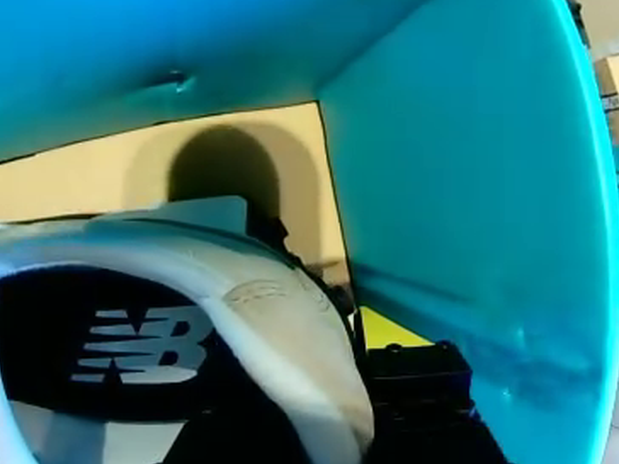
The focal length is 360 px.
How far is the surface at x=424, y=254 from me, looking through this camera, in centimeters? Roughly 11.7cm.
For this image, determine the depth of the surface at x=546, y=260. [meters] 0.068m.
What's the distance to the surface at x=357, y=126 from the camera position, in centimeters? Its depth is about 13.9cm.
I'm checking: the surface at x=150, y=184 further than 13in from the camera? no
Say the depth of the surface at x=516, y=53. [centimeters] 5.9cm from the camera.
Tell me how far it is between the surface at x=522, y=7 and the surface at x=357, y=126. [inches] Straight line: 3.5in.
